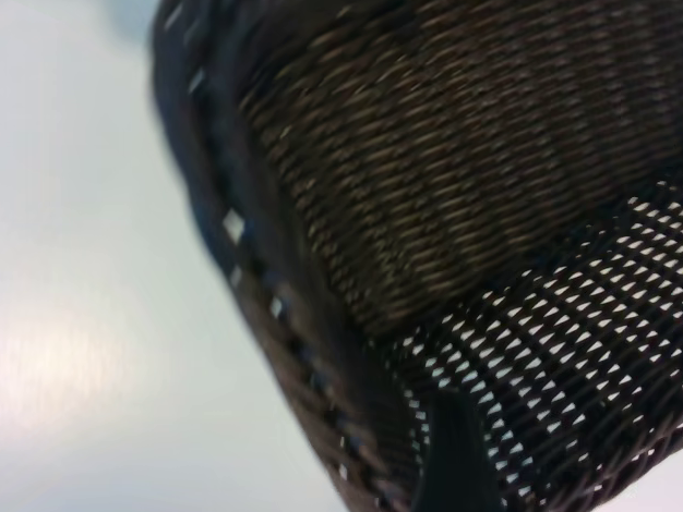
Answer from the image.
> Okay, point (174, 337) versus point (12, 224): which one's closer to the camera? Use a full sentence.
Between point (174, 337) and point (12, 224), the one that comes first in depth is point (12, 224).
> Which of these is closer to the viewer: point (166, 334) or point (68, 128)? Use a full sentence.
Weighing point (166, 334) against point (68, 128) for camera distance, the nearer is point (68, 128).
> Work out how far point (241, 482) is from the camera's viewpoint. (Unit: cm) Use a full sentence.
The camera is separated from point (241, 482) by 28.4 cm.
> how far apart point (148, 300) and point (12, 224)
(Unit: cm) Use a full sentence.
From point (148, 300) to point (12, 224) it is 5.8 cm.
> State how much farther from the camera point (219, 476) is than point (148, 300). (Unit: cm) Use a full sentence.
The difference in camera distance, point (219, 476) minus point (148, 300), is 3.7 cm.
